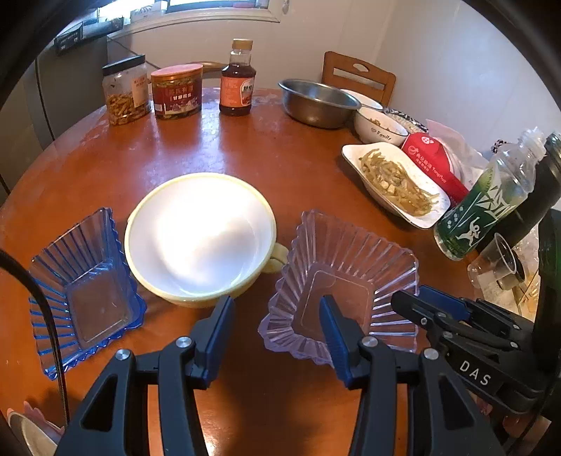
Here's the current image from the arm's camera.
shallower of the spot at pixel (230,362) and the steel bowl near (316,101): the spot at pixel (230,362)
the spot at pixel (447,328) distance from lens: 3.5 inches
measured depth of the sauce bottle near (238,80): 11.0 inches
